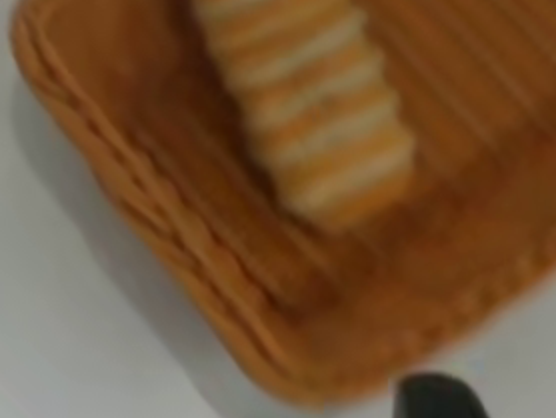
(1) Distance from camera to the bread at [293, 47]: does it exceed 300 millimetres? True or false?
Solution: True.
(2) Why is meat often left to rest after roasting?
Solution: So it keeps more of its juices
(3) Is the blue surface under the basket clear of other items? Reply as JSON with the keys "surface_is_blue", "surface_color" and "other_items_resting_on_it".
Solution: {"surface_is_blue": false, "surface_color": "pale grey or white", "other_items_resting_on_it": "none that can be seen"}
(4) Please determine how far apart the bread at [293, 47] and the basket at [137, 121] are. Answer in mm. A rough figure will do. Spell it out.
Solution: Ninety-eight millimetres.
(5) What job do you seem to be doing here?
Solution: I seem to be picking up or placing a piece of bread in a basket.
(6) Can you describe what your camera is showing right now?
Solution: I'm looking down at a brown basket with a braided-looking rim, resting on a pale surface. Inside it is a ridged, golden and cream item that looks like bread, partly cut off by the top of the view. A dark rounded tip, probably part of my gripper, shows at the bottom edge, and the picture is rather blurry.
